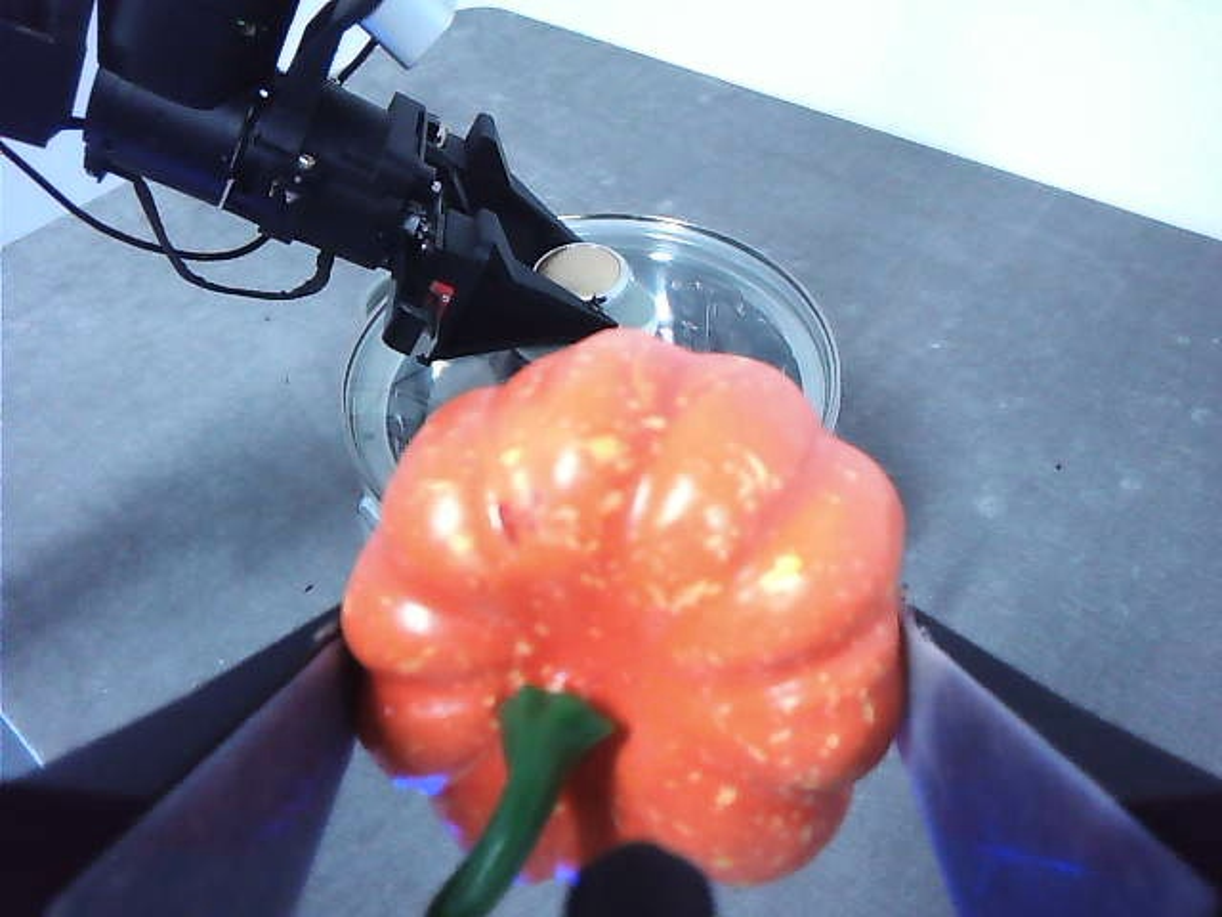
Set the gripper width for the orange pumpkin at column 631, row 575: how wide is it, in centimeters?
about 6.8 cm

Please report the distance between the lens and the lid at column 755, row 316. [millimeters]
about 469 mm

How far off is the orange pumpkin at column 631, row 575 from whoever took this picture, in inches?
about 3.8 in

